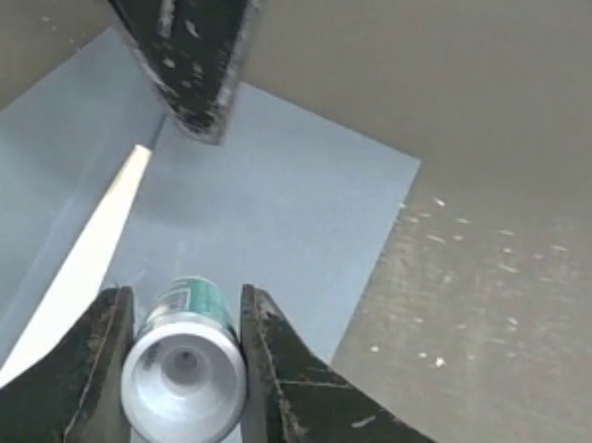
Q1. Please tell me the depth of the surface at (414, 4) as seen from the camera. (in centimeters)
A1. 30.9

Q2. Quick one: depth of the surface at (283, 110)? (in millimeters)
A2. 293

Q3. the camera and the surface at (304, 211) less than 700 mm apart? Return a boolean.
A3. true

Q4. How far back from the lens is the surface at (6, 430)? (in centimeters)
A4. 7.9

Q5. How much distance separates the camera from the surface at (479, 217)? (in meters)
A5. 0.289

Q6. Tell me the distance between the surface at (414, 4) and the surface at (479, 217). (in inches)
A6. 3.4

